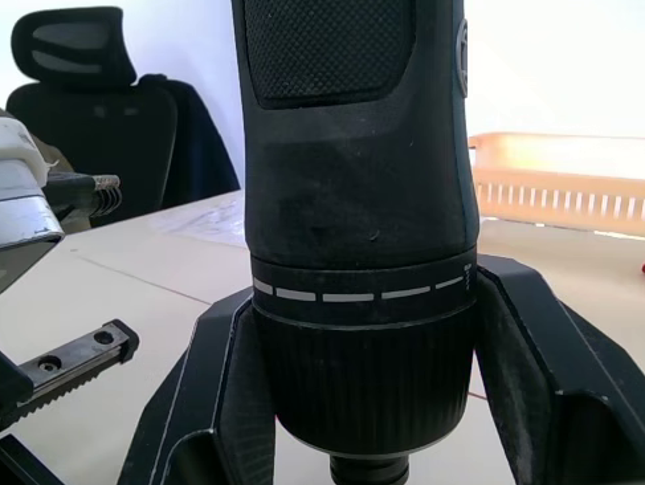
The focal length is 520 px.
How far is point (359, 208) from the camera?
7.3cm

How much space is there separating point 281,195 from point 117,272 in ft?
1.53

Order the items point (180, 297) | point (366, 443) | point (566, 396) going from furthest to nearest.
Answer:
point (180, 297)
point (366, 443)
point (566, 396)

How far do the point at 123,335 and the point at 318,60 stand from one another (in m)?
0.12

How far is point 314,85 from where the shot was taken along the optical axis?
72mm

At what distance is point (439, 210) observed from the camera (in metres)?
0.07

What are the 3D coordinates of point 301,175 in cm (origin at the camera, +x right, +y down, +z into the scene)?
(-0.3, -0.9, 7.5)

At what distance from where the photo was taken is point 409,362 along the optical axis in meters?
0.08

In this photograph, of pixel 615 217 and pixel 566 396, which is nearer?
pixel 566 396

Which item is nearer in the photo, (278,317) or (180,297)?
(278,317)

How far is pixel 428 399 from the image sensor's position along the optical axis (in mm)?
81

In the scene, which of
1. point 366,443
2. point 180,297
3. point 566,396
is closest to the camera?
point 566,396

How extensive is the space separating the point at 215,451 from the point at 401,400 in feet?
0.10

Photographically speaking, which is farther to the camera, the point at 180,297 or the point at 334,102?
the point at 180,297

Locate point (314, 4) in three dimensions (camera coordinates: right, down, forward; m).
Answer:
(-0.001, -0.031, 0.070)

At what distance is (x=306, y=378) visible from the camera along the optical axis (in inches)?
3.16

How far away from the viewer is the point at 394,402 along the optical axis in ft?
0.26

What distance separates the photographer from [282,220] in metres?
0.08

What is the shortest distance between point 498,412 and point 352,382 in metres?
0.02

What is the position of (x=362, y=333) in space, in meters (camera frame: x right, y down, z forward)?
(0.006, 0.013, 0.075)

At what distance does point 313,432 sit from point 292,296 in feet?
0.08

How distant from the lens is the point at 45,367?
0.14 metres
